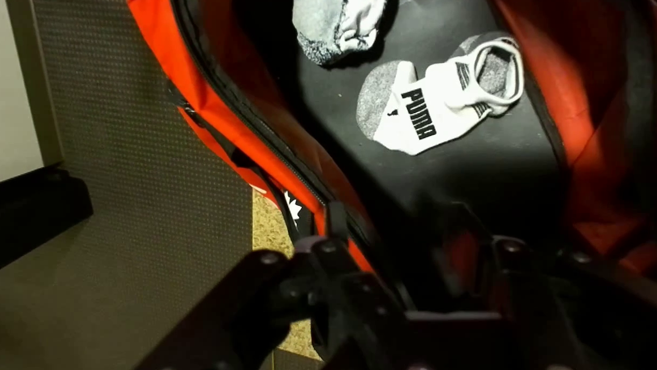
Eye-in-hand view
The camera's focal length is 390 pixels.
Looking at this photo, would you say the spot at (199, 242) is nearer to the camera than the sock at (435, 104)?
No.
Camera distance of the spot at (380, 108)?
39.8 cm.
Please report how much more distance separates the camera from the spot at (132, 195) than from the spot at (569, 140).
143.5 cm.
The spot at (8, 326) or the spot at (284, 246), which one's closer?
The spot at (284, 246).
